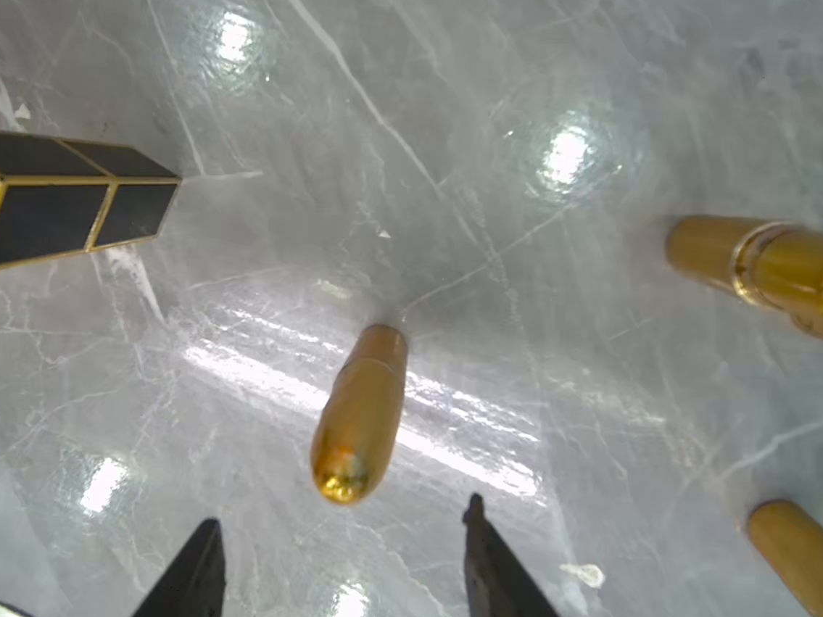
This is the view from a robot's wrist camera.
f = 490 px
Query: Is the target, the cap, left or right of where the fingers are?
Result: left
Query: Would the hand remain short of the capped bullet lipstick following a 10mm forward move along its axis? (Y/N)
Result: Y
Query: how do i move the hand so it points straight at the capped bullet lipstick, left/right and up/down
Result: right by 2mm, up by 13mm
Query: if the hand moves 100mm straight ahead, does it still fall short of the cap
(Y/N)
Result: N
